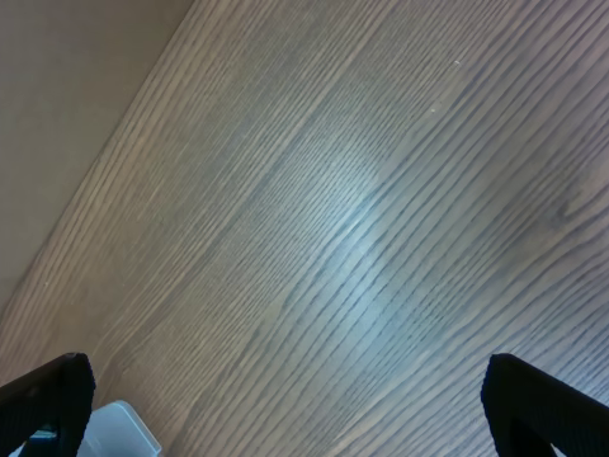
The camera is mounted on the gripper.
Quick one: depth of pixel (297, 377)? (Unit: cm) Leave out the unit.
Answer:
38
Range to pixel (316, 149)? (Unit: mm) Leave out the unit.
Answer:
369
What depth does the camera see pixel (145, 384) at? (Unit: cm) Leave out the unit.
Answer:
43
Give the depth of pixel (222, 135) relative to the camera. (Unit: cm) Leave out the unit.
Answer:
39
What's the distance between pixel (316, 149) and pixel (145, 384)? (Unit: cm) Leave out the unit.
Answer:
31
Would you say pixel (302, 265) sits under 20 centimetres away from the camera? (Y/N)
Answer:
N
